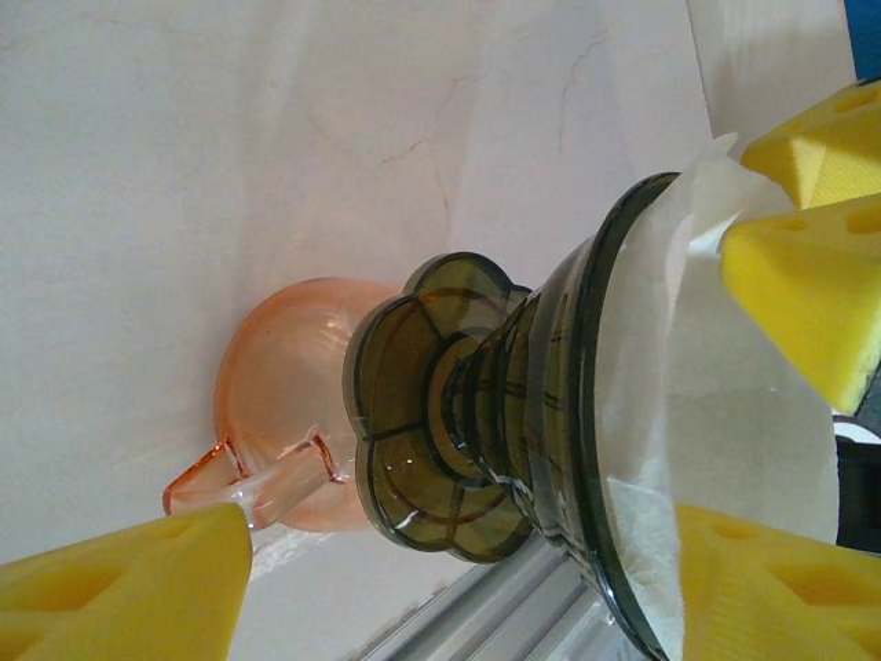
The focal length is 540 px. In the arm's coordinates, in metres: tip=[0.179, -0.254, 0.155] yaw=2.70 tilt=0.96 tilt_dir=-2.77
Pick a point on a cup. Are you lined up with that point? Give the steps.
Cup: at (276, 386)
Spot straight below the gripper: (261, 497)
Offset right in the picture ≈ 0.033 m
Offset up in the picture ≈ 0.036 m
Picture right, in the arm's axes = (cos(yaw), sin(yaw)) = (cos(2.70), sin(2.70)) = (-0.904, 0.427)
Picture up, in the arm's axes = (-sin(yaw), cos(yaw)) = (-0.427, -0.904)
Move = offset right × picture right + offset up × picture up = 0.033 × (-0.904, 0.427) + 0.036 × (-0.427, -0.904) = (-0.045, -0.018) m
Target = tip + move = (0.179, -0.254) + (-0.045, -0.018) = (0.134, -0.272) m
Distance to move = √((-0.045)² + (-0.018)²) = 0.048 m
Lined up (within 0.02 m)? 0.048 ≥ 0.02, so no
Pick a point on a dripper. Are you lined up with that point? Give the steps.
Dripper: at (537, 400)
Spot straight below the gripper: (261, 497)
Offset right in the picture ≈ 0.017 m
Offset up in the picture ≈ 0.022 m
Picture right, in the arm's axes = (cos(yaw), sin(yaw)) = (cos(2.70), sin(2.70)) = (-0.904, 0.427)
Picture up, in the arm's axes = (-sin(yaw), cos(yaw)) = (-0.427, -0.904)
Move = offset right × picture right + offset up × picture up = 0.017 × (-0.904, 0.427) + 0.022 × (-0.427, -0.904) = (-0.025, -0.013) m
Target = tip + move = (0.179, -0.254) + (-0.025, -0.013) = (0.154, -0.267) m
Distance to move = √((-0.025)² + (-0.013)²) = 0.028 m
Lined up (within 0.02 m)? 0.028 ≥ 0.02, so no
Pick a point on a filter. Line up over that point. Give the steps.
Filter: at (688, 400)
Spot straight below the gripper: (261, 497)
Offset right in the picture ≈ 0.043 m
Offset up in the picture ≈ 0.023 m
Picture right, in the arm's axes = (cos(yaw), sin(yaw)) = (cos(2.70), sin(2.70)) = (-0.904, 0.427)
Picture up, in the arm's axes = (-sin(yaw), cos(yaw)) = (-0.427, -0.904)
Move = offset right × picture right + offset up × picture up = 0.043 × (-0.904, 0.427) + 0.023 × (-0.427, -0.904) = (-0.049, -0.002) m
Target = tip + move = (0.179, -0.254) + (-0.049, -0.002) = (0.130, -0.256) m
Distance to move = √((-0.049)² + (-0.002)²) = 0.049 m
Lined up to begin with (within 0.02 m)? 0.049 ≥ 0.02, so no
